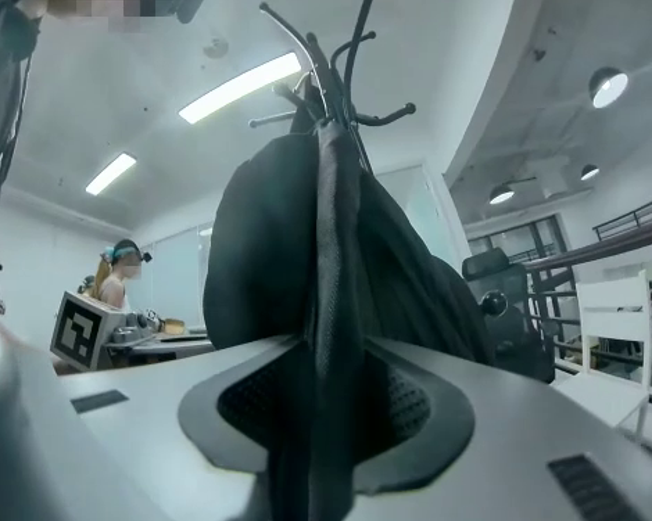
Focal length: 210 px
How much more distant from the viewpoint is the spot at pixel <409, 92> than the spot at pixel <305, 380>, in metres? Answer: 1.83
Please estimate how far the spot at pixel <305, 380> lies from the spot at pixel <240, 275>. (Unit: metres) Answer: 0.07
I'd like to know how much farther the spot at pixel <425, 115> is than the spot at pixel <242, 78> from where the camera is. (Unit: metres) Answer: 0.76
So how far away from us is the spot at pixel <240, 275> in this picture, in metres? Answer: 0.12
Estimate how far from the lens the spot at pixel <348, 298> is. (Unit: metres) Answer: 0.10
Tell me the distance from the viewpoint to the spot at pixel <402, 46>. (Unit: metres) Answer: 1.46
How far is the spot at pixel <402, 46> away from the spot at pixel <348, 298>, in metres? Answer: 2.74
